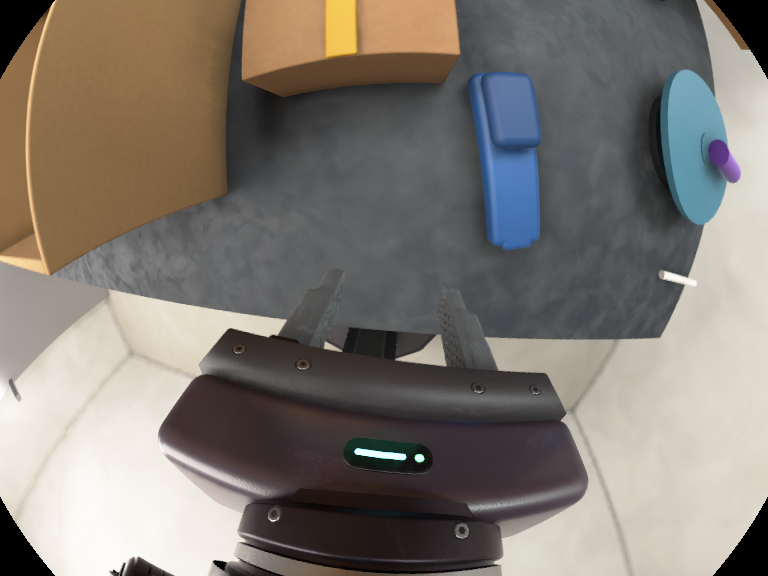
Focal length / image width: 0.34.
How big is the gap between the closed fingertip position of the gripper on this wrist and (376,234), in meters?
0.121

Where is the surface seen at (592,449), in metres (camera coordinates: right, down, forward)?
(1.444, 1.118, 1.170)

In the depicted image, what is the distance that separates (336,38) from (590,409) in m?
2.187

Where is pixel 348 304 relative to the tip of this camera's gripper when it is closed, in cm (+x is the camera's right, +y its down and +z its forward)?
(-4.7, 1.7, 14.8)

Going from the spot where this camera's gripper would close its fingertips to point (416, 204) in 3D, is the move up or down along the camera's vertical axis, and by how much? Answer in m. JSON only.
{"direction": "up", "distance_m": 0.086}

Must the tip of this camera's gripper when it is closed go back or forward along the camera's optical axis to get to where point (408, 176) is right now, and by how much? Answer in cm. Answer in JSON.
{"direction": "forward", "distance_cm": 7.6}

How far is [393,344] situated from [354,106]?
692 millimetres

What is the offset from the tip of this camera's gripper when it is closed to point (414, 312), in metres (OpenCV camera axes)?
(0.031, 0.027, 0.147)

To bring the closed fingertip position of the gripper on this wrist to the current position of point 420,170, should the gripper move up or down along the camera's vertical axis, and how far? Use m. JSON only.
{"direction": "up", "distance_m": 0.116}

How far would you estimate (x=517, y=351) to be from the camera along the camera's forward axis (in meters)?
1.273

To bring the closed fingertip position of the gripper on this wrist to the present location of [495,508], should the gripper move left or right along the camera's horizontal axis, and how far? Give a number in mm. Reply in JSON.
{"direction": "right", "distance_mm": 18}

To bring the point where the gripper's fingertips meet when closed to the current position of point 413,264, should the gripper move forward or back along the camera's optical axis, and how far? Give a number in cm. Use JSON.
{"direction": "forward", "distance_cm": 11.9}

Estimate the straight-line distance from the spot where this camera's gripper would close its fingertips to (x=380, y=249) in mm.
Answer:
122

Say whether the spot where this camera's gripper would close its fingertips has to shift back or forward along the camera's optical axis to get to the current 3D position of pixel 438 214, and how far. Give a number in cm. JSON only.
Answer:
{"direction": "forward", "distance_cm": 9.2}

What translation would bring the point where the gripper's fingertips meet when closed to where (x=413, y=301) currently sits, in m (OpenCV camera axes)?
(0.029, 0.013, 0.140)

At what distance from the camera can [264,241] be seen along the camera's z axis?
28.0cm

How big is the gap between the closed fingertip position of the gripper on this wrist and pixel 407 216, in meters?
0.122

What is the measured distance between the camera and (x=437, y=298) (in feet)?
0.984

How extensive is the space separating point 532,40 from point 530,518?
1.156 ft

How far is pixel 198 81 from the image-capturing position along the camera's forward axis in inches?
5.87
